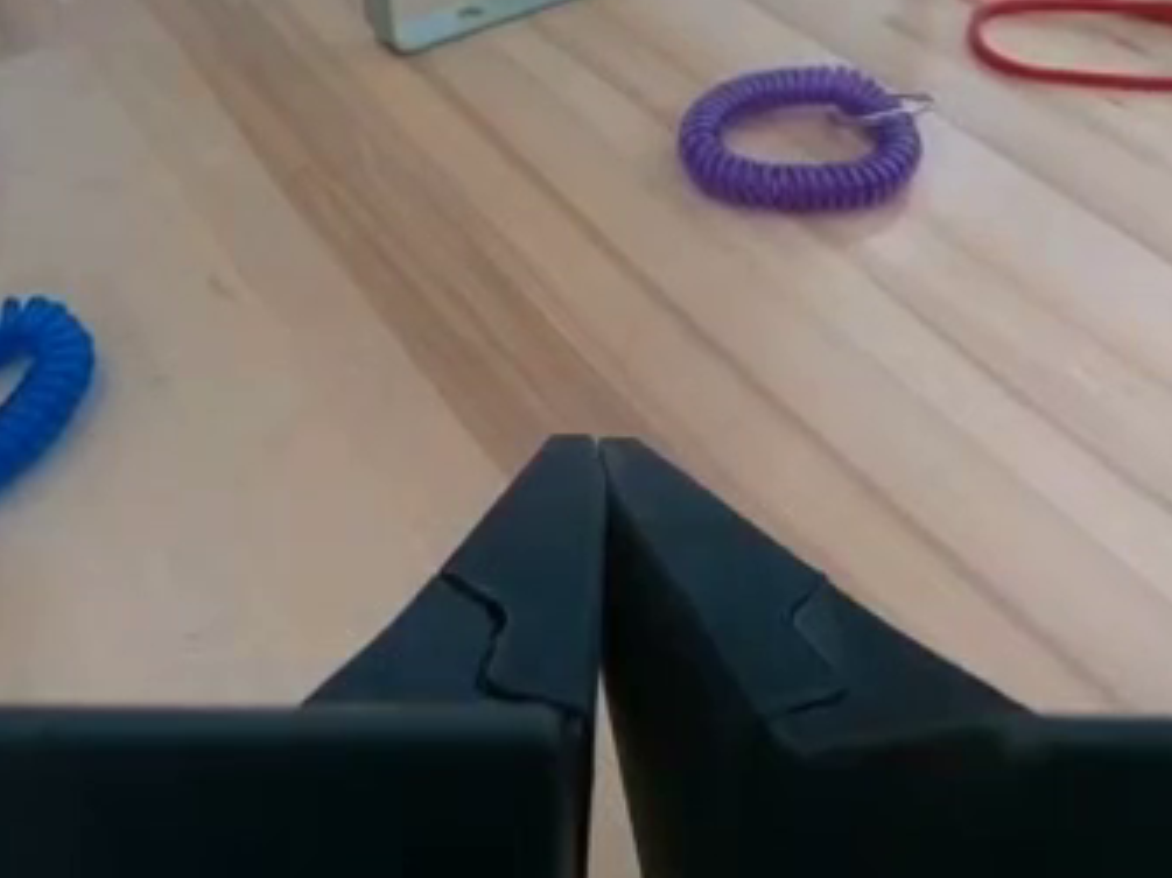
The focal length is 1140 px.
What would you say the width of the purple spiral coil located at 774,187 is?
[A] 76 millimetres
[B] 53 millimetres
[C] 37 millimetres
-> B
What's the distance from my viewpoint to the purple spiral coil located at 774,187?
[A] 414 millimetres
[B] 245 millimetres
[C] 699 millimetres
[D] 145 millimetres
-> B
